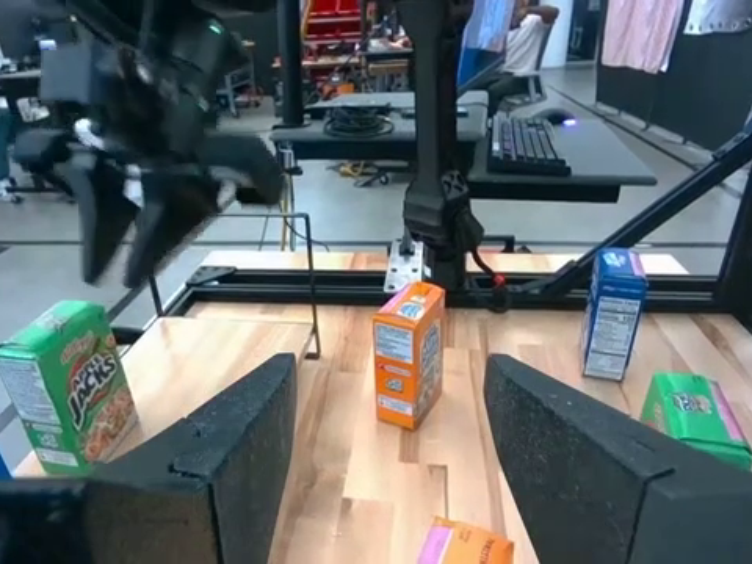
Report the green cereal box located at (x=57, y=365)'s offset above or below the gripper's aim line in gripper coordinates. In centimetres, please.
Move 13.6cm down.
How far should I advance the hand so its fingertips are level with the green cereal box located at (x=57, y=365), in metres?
Still 0.250m.
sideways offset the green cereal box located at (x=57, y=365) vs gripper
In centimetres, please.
Roughly 23.5cm to the left.
